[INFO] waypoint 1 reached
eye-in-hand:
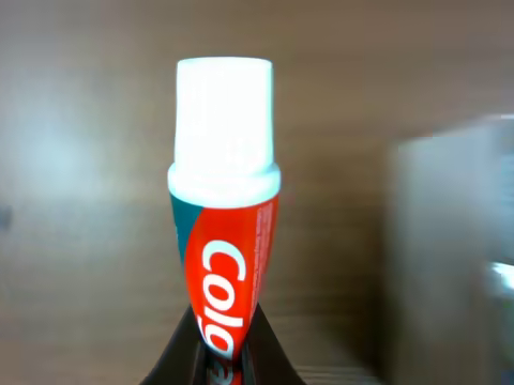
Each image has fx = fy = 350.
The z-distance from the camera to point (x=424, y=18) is two hundred fifty-six millimetres.
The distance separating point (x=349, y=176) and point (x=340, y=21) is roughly one hundred nine millimetres.
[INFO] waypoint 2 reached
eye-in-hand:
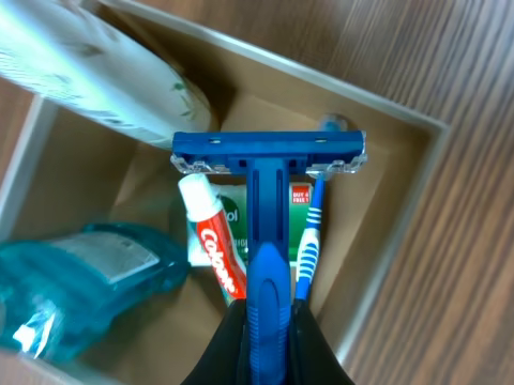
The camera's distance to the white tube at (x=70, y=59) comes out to one hundred twenty millimetres.
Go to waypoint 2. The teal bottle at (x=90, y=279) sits one hundred seventy-three millimetres from the camera.
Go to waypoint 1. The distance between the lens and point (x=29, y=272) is two hundred twenty-eight millimetres.
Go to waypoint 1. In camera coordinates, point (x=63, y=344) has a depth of two hundred thirty-one millimetres.
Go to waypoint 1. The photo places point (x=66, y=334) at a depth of two hundred thirty-one millimetres.
